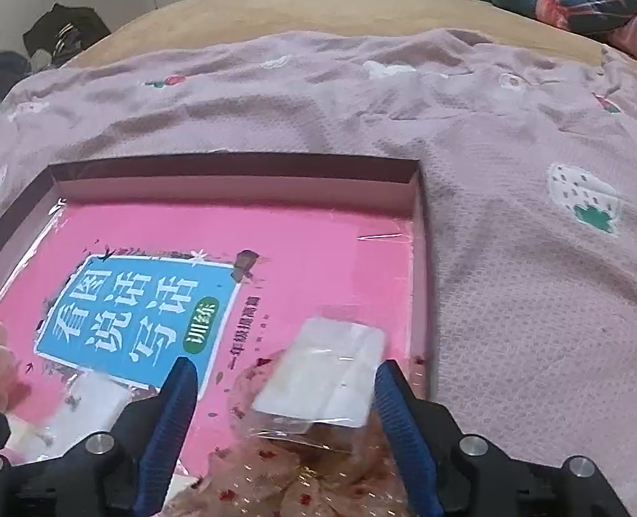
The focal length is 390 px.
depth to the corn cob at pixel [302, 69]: Can't see any corn cob.
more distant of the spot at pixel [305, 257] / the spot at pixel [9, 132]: The spot at pixel [9, 132].
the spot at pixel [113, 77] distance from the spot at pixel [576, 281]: 25.0 inches.
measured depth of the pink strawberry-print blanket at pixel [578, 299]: 7.2 inches.
